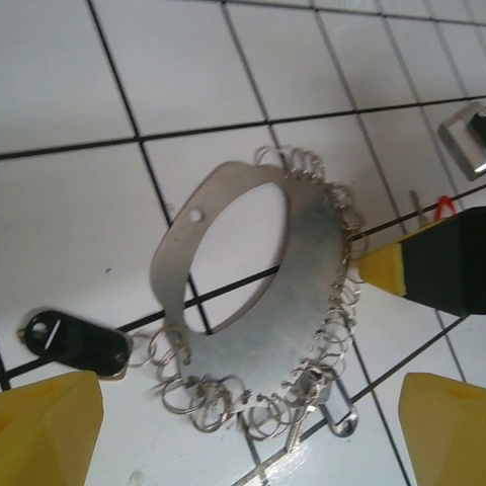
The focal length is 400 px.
If you crop this photo a little at a time from the top edge, which of the black oval tag near (74, 342) or the small red-tagged key near (441, 208) gets cut off first?
1. the small red-tagged key 2. the black oval tag
Answer: 1.
Two claims: the black oval tag near (74, 342) is to the left of the small red-tagged key near (441, 208), or the black oval tag near (74, 342) is to the right of the small red-tagged key near (441, 208), from the camera's view. Which direction appears in the true claim: right or left?
1. left 2. right
Answer: 1.
If I pad the canvas so the black oval tag near (74, 342) ends up centred, which side needs no padding, right or left?
1. left 2. right
Answer: 2.
Does reaching the black oval tag near (74, 342) with the camera take a longer move than reaching the small red-tagged key near (441, 208)?
1. yes 2. no
Answer: 2.
